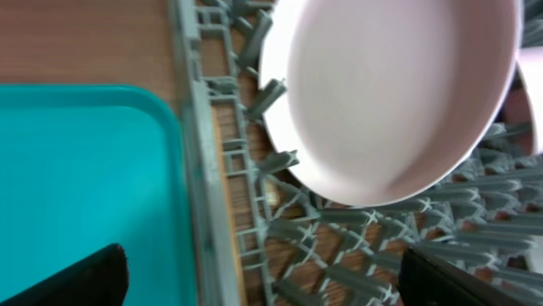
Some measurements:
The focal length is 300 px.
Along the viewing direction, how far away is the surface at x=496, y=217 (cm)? 36 cm.
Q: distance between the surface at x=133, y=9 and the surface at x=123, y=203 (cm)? About 18 cm, straight-line.
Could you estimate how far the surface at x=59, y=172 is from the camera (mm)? 229 mm or so.
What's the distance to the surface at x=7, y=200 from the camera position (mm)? Its depth is about 215 mm.
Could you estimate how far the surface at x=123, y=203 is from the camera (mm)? I'd say 241 mm.
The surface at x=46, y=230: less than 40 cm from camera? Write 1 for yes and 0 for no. 1
